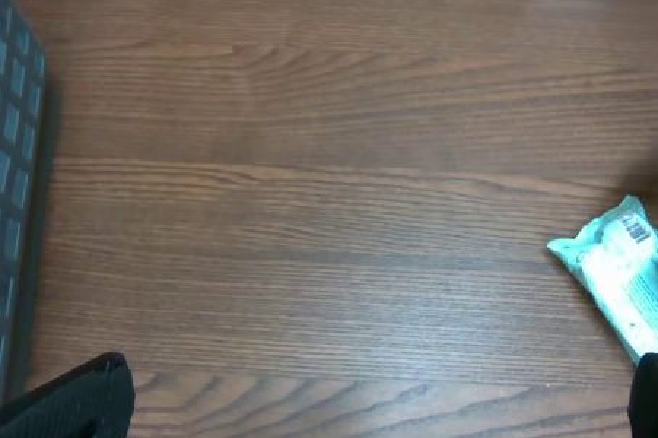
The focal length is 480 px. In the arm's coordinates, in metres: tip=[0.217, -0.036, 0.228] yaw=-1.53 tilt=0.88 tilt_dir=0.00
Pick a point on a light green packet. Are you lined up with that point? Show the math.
Light green packet: at (620, 256)
Going straight down, the gripper lands at: (348, 412)
Gap right in the picture ~ 0.188 m
Gap up in the picture ~ 0.102 m
Picture right, in the arm's axes = (cos(yaw), sin(yaw)) = (cos(-1.53), sin(-1.53)) = (0.041, -0.999)
Picture up, in the arm's axes = (-sin(yaw), cos(yaw)) = (0.999, 0.041)
Move = gap right * picture right + gap up * picture up = 0.188 * (0.041, -0.999) + 0.102 * (0.999, 0.041) = (0.110, -0.184) m
New position = tip + move = (0.217, -0.036) + (0.110, -0.184) = (0.327, -0.220) m
Distance to move = sqrt(0.110**2 + (-0.184)**2) = 0.214 m
Lined up (within 0.02 m)? 0.214 >= 0.02, so no
